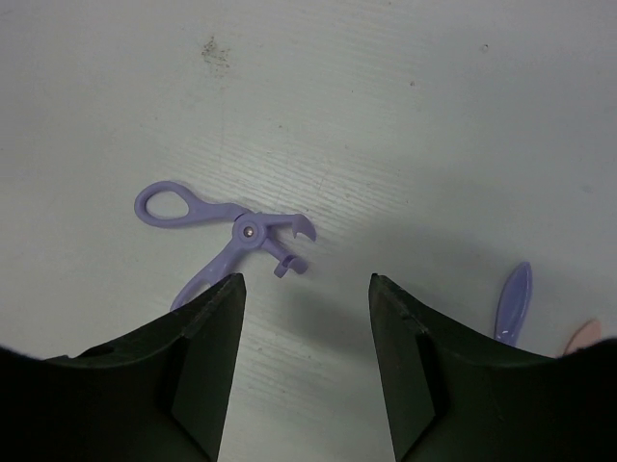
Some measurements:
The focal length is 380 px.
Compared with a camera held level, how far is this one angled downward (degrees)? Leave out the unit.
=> 83
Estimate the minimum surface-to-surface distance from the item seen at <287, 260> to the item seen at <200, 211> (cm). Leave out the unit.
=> 2
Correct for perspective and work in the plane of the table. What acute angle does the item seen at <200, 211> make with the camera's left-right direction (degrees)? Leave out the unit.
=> 0
